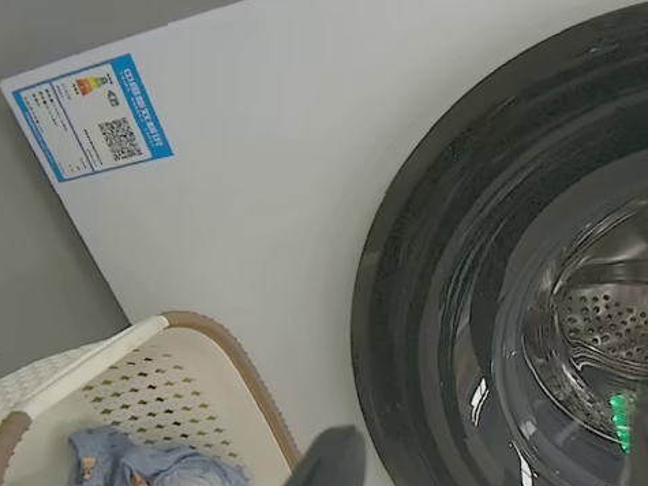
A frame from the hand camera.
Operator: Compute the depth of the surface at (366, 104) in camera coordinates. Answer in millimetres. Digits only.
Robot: 422
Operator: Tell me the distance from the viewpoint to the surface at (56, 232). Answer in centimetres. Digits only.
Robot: 57
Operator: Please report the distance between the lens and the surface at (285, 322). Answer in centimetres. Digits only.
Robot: 51
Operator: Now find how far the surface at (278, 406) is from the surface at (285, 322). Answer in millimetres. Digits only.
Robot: 80
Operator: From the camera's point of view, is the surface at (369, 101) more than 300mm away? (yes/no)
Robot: Yes.
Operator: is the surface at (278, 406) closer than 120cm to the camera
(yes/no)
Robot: Yes.
